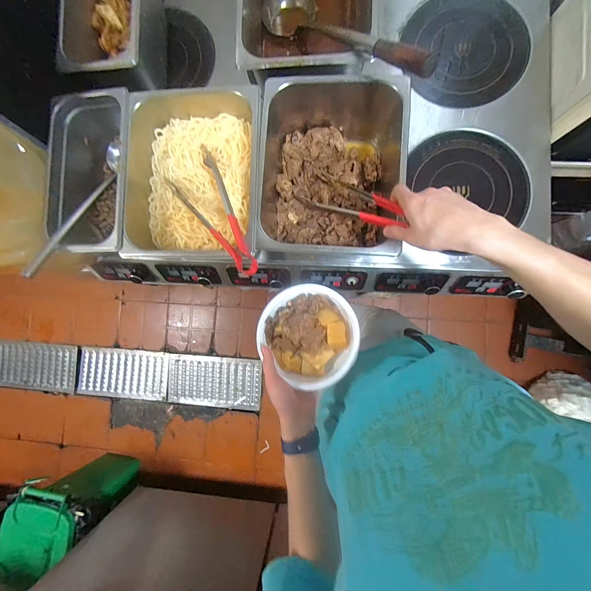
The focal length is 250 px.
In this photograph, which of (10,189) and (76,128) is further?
(76,128)

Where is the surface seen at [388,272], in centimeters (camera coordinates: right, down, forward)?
(21.2, -5.2, 57.6)

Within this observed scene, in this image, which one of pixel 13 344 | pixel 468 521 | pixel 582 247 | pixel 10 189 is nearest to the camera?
pixel 468 521

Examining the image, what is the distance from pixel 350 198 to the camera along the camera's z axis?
0.547m

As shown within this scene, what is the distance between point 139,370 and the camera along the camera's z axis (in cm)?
166.2

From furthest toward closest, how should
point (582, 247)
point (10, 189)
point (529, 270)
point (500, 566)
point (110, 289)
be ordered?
point (110, 289)
point (582, 247)
point (10, 189)
point (529, 270)
point (500, 566)

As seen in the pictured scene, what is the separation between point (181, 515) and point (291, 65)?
2010mm

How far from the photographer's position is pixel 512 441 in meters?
0.205

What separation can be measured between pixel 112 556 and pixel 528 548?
171.6 cm

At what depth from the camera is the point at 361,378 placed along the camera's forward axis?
1.447 feet

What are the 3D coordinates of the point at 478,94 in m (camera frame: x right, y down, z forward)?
(0.419, -0.459, 0.578)

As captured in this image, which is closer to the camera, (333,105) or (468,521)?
(468,521)

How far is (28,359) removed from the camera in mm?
1791

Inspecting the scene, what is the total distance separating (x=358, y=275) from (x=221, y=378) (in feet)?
4.108

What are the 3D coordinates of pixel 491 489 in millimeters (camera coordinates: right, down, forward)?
(150, 148, 194)

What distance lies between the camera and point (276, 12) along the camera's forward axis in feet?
1.959

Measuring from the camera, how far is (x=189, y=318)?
1.557 m

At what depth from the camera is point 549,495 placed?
16.6 centimetres

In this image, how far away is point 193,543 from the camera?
134.2 centimetres

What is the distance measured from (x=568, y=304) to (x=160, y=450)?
1.955m

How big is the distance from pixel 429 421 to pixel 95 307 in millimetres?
2049

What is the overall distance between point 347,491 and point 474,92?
823 mm

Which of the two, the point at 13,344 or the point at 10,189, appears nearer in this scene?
the point at 10,189
